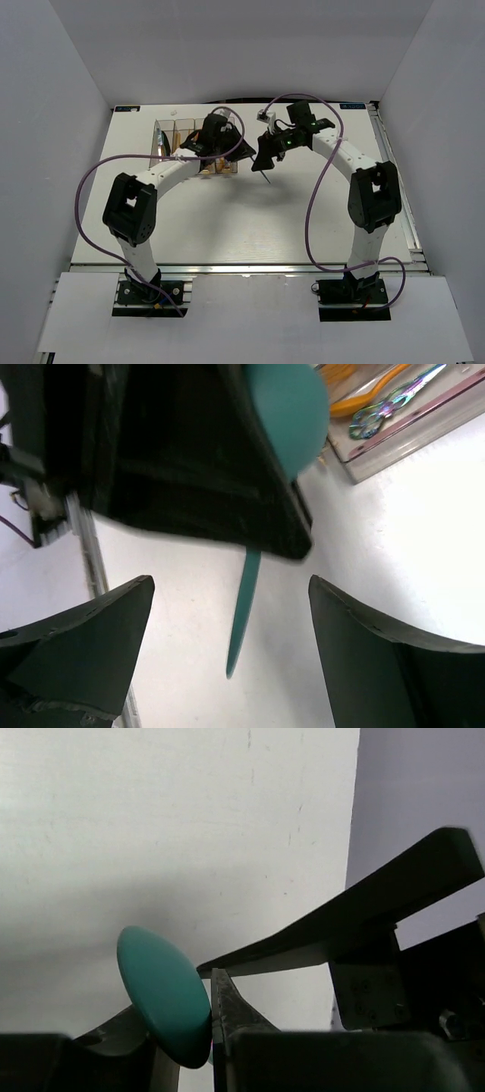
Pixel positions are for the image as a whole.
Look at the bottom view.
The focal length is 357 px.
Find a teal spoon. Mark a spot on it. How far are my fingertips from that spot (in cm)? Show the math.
Where the fingertips would meet: at (198, 976), depth ≈ 14.9 cm
Teal spoon: at (163, 991), depth ≈ 8.7 cm
Forward = object depth − fingertip depth = 8.7 − 14.9 = -6.2 cm
Right of the fingertips ≈ -0.6 cm
Down from the fingertips ≈ -0.3 cm
Total distance = √(forward² + right² + down²) = √((-6.2)² + (-0.6)² + (-0.3)²) = 6.2 cm
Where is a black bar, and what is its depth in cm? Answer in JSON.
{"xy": [364, 910], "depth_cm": 14.0}
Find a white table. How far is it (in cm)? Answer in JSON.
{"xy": [155, 825], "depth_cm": 29.8}
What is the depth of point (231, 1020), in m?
0.09
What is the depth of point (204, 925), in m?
0.36
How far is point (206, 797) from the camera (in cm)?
33.3
